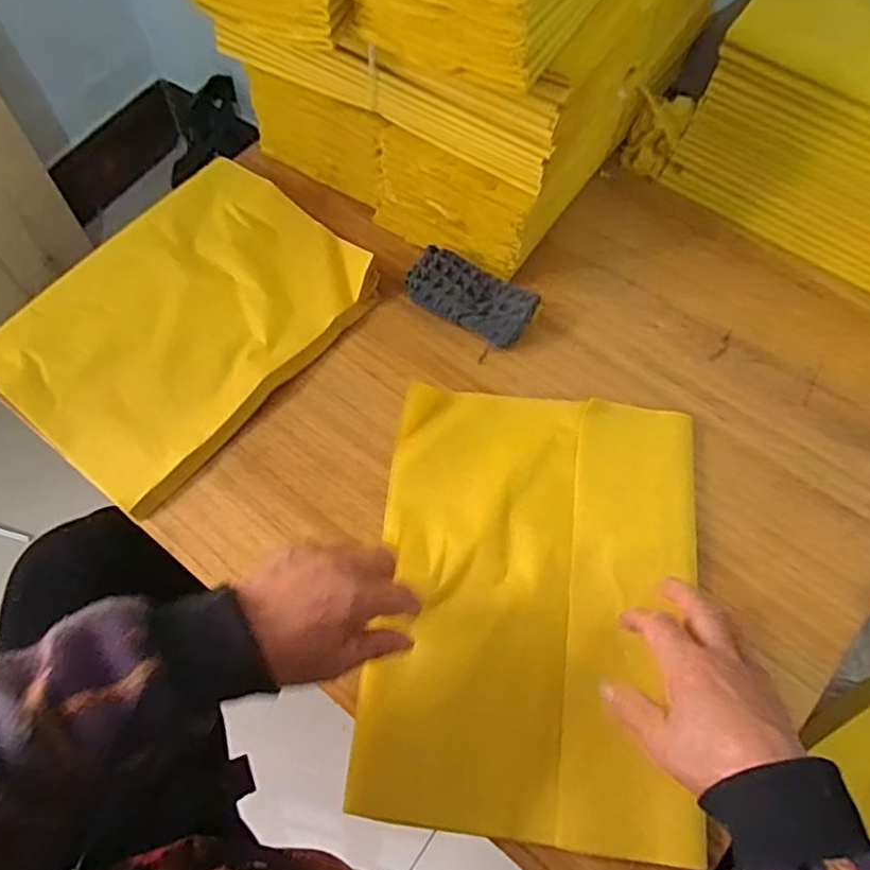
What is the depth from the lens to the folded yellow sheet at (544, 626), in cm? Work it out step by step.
Opposite edges: (522, 396), (522, 844)
True span parallel to the image plane ~ 31.7 cm
Apparent span = 844 - 396 = 448 px
Focal length ~ 650 px
Depth = focal length * true span / apparent span = 650 * 31.7 / 448 = 46.0 cm
